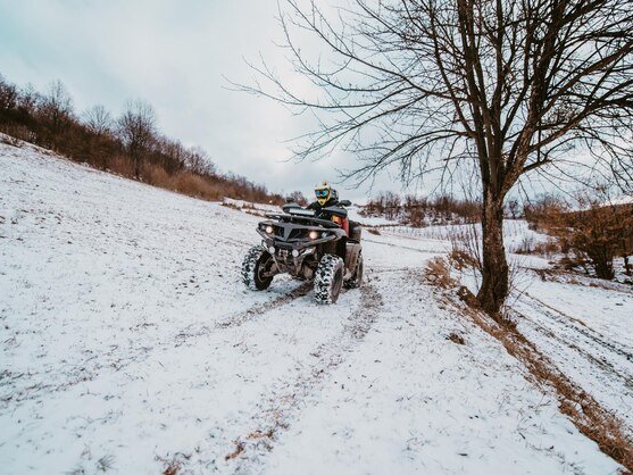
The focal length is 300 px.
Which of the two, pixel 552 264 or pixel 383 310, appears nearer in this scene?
pixel 383 310

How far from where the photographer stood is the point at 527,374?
151 inches

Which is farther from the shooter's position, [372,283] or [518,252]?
[518,252]

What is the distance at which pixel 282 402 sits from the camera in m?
2.61

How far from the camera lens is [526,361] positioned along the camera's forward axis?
179 inches

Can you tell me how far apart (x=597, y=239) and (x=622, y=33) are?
57.1ft

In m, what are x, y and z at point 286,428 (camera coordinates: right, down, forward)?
(-0.23, 1.49, 2.32)

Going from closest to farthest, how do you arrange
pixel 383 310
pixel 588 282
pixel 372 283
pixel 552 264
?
pixel 383 310
pixel 372 283
pixel 588 282
pixel 552 264

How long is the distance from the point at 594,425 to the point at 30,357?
18.0ft

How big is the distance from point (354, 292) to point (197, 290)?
3.35m

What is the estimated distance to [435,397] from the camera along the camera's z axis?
2.94 metres

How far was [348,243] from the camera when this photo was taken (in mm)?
6654

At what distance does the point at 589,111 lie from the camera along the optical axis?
5.02 metres

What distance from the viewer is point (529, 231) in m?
40.4

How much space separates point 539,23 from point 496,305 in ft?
16.9

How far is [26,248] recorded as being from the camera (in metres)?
5.31

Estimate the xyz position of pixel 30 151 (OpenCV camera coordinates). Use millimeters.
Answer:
(-15298, -4568, 15700)

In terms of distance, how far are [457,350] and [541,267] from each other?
20803mm

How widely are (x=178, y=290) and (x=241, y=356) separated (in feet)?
8.26

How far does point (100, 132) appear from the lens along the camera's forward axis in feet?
122

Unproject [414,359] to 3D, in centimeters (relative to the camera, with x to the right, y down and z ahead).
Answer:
(119, 149, 366)

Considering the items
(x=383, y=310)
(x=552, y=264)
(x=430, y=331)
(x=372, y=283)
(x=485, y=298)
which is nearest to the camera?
(x=430, y=331)

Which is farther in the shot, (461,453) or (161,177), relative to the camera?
(161,177)
